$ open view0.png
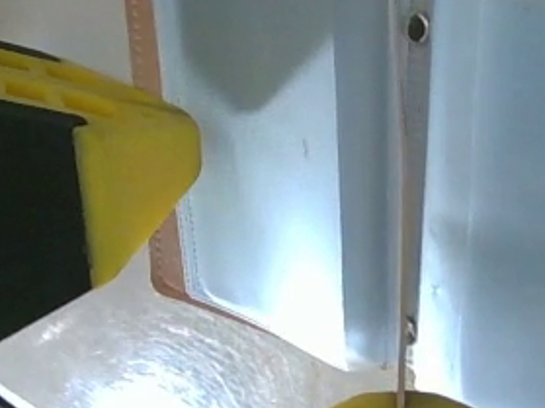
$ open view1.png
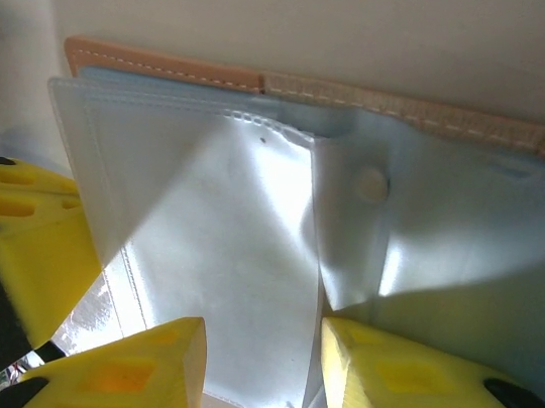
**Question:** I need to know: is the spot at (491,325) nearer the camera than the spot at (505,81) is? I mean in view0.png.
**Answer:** no

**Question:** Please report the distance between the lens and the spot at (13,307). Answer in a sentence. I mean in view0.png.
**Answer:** The camera is separated from the spot at (13,307) by 15.8 cm.

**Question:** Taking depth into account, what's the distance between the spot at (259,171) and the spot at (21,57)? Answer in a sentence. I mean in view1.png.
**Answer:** Measured point to point, the spot at (259,171) and the spot at (21,57) are 9.1 cm apart.

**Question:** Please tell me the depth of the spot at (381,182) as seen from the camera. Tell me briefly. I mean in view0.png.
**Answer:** The depth at the spot at (381,182) is 16.4 cm.

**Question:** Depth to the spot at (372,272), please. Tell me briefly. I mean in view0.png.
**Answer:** The spot at (372,272) sits 17.6 cm from the camera.

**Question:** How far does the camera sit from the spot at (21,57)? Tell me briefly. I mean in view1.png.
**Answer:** The depth at the spot at (21,57) is 11.5 cm.

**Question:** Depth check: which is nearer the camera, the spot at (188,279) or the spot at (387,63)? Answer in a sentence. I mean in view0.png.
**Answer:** Looking at the spot at (188,279) and the spot at (387,63), what sits nearer the lens is the spot at (387,63).

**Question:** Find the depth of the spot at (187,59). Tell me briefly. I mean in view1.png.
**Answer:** The spot at (187,59) is at a depth of 8.0 cm.

